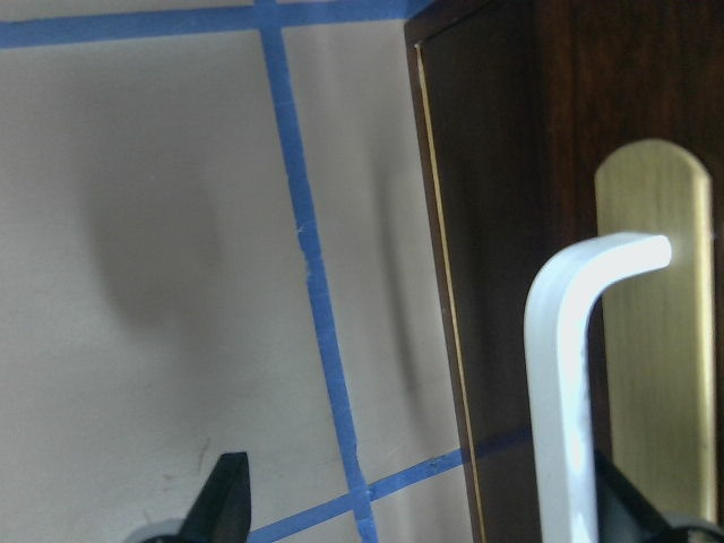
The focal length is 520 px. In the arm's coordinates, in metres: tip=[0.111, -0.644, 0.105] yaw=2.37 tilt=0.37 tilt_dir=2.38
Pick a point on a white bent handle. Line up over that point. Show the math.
White bent handle: pixel (567, 287)
Going straight down, the gripper lands at: (313, 368)
Offset right in the image ≈ 0.029 m
Offset up in the image ≈ 0.056 m
Image right, in the arm's axes = (cos(yaw), sin(yaw)) = (cos(2.37), sin(2.37)) = (-0.717, 0.697)
Image up, in the arm's axes = (-sin(yaw), cos(yaw)) = (-0.697, -0.717)
Move = offset right × image right + offset up × image up = 0.029 × (-0.717, 0.697) + 0.056 × (-0.697, -0.717) = (-0.060, -0.020) m
Goal = tip + move = (0.111, -0.644) + (-0.060, -0.020) = (0.051, -0.664) m
Distance to move = √((-0.060)² + (-0.020)²) = 0.063 m
Lined up before moving (within 0.02 m)? 0.063 ≥ 0.02, so no
